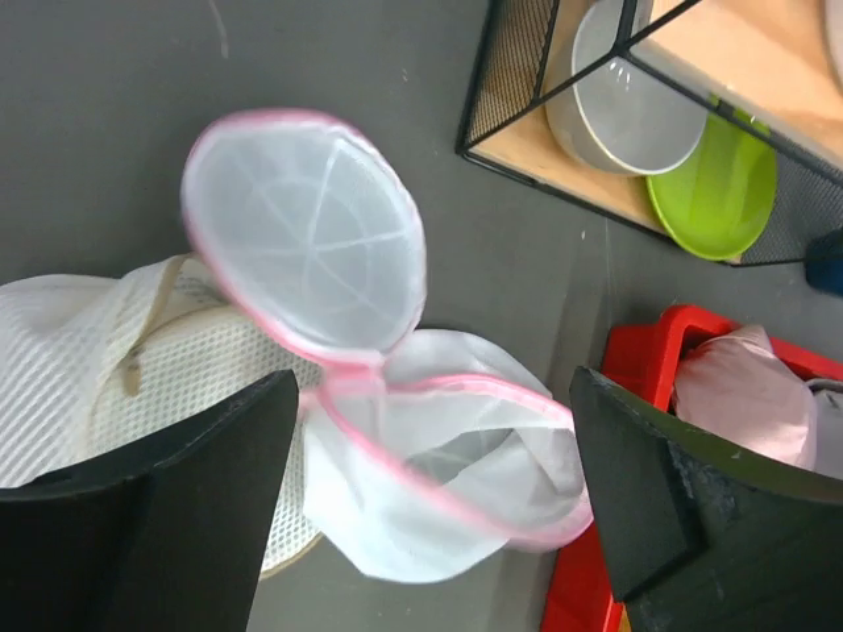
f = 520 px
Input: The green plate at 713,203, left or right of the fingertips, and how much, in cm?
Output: 24.3 right
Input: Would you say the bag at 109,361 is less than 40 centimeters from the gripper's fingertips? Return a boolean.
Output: True
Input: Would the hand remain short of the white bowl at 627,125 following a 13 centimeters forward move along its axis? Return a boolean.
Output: True
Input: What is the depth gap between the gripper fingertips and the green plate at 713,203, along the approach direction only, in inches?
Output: 11.1
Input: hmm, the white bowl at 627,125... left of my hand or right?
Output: right
